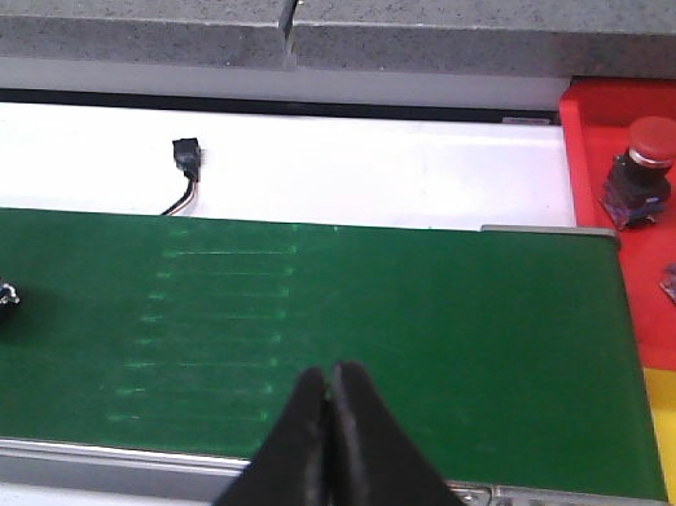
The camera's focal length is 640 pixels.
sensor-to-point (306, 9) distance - 48.5 centimeters.
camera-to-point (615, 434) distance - 30.4 centimeters.
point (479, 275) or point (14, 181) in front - Point (479, 275).
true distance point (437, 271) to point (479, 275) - 2.4 centimeters.
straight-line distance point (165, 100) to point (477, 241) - 33.3 centimeters.
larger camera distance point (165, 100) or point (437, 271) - Point (165, 100).
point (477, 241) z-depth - 37.4 centimeters.
